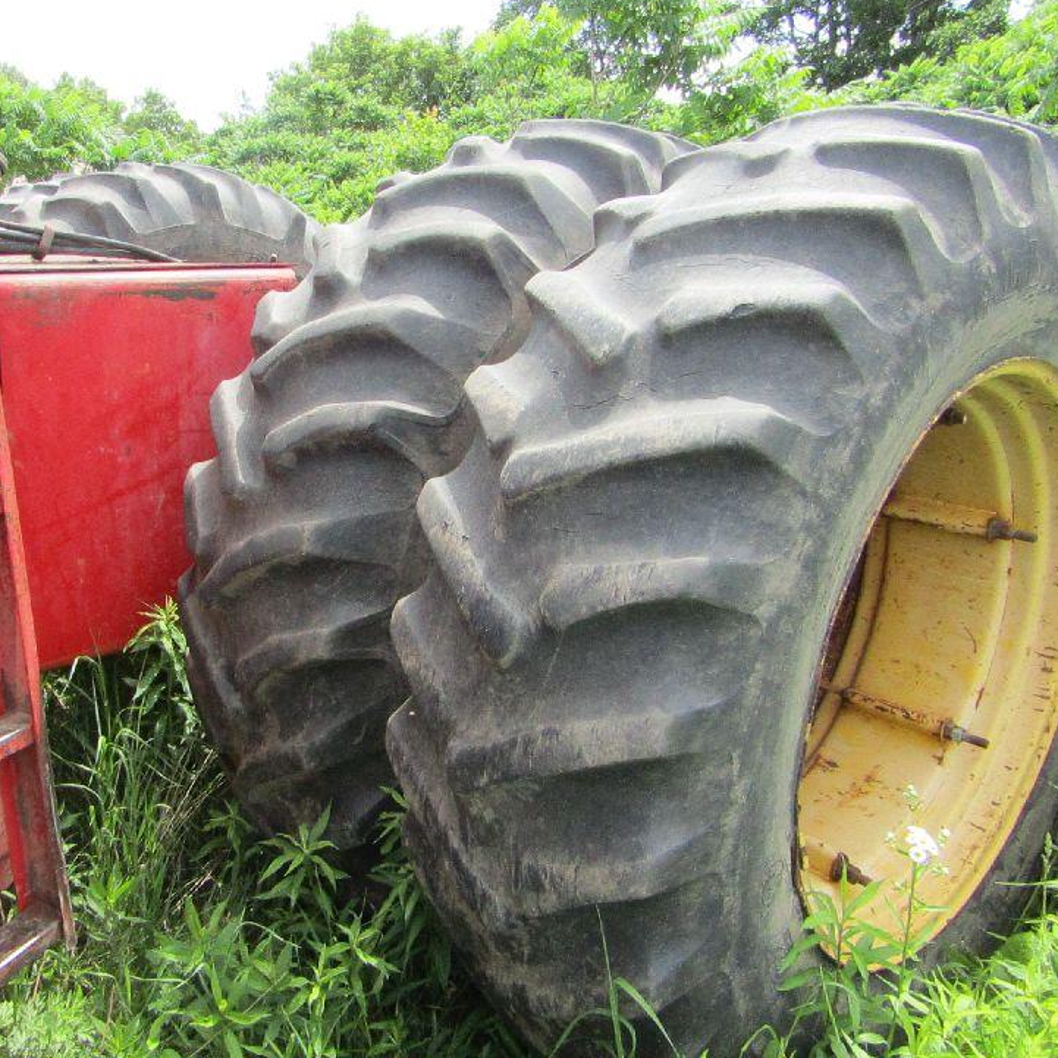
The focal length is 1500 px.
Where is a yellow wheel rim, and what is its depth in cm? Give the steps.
Position in the image: (954, 647)
Edge pixels: (869, 923), (1045, 364)
Span in pixels = √((1045 - 869)² + (923 - 364)²) = 586 px
Real span ≈ 98.6 cm
Depth = focal length · real span / span in pixels = 1500 · 98.6 / 586 = 252.4 cm
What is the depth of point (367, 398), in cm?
227.3
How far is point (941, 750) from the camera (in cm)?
255.1
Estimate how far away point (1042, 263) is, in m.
2.147
